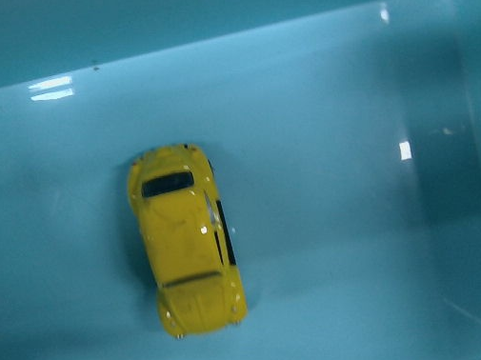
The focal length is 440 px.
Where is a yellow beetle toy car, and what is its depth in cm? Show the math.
Position in the image: (174, 200)
Opposite edges: (160, 147), (208, 330)
Apparent size = sqrt((208 - 160)**2 + (330 - 147)**2) = 189 px
Physical size ~ 10.1 cm
Depth = focal length * physical size / apparent size = 440 * 10.1 / 189 = 23.5 cm
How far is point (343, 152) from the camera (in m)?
0.249
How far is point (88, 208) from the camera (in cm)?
24.9
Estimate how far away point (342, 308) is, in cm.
25.5
